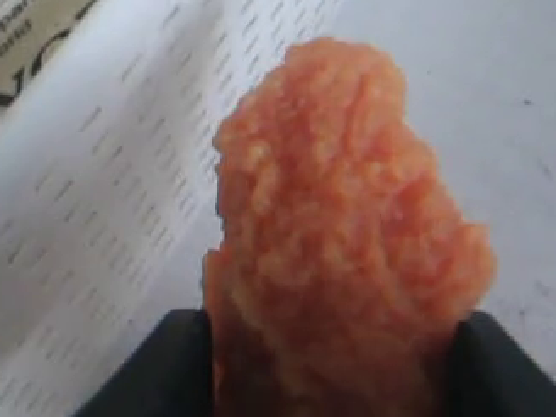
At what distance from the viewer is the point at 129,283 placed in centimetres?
17.8

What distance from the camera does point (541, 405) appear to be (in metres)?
0.090

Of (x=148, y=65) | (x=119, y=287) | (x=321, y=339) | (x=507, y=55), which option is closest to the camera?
(x=321, y=339)

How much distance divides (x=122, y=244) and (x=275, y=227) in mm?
61

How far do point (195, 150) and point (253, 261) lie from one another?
0.066m

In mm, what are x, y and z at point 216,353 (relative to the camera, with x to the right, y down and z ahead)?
(-8, 20, 116)

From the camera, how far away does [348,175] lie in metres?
0.109

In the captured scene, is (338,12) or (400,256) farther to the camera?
(338,12)

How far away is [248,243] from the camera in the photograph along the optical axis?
0.111 meters

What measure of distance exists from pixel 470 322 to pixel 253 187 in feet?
0.111

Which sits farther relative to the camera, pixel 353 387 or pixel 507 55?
pixel 507 55

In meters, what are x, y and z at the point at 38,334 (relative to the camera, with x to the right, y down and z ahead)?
(-0.041, 0.021, 0.148)

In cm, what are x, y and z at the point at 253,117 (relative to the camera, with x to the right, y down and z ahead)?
(-0.3, -1.3, 11.6)

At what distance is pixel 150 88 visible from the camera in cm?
13.4

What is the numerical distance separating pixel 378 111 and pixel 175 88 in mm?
44

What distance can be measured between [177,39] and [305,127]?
0.033 meters

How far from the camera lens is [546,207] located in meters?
0.193

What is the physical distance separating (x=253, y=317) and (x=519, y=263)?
9.9 centimetres

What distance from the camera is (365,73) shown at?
0.115 m

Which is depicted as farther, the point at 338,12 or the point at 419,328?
the point at 338,12

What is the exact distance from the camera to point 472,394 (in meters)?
0.101

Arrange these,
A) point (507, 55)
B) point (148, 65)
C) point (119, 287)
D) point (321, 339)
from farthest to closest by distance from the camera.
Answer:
point (507, 55), point (119, 287), point (148, 65), point (321, 339)

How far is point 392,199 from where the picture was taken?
0.110 meters
